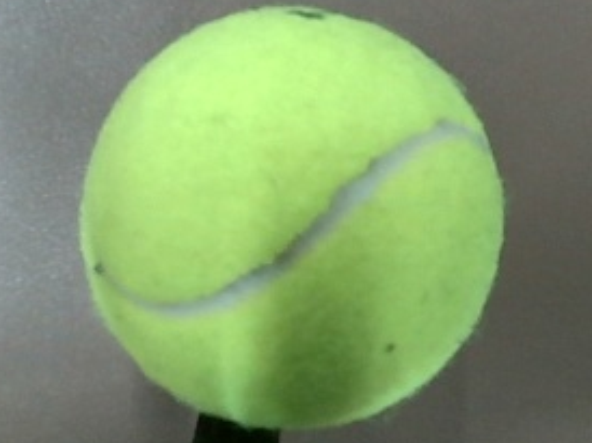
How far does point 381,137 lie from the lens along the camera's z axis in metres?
0.109

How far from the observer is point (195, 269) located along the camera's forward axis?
0.107 meters

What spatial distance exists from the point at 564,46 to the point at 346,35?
0.207 ft

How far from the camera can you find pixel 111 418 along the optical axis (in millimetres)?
158

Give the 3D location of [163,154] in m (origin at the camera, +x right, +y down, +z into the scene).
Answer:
(-0.017, -0.009, 0.108)

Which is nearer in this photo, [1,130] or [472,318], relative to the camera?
[472,318]

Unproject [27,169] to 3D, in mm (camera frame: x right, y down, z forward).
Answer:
(-49, -10, 151)

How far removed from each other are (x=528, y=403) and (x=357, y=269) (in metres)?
0.076

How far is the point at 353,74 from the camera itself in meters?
0.111

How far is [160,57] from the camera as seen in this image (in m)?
0.117

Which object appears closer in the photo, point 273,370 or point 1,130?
point 273,370

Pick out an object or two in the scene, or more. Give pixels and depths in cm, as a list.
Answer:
- ball (292,223): 10.6 cm

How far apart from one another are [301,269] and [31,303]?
6.8cm

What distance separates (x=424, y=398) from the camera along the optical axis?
165 millimetres

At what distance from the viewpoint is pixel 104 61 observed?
0.150 meters

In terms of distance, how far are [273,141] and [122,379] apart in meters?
0.071

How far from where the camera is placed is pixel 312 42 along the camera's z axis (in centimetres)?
11.3
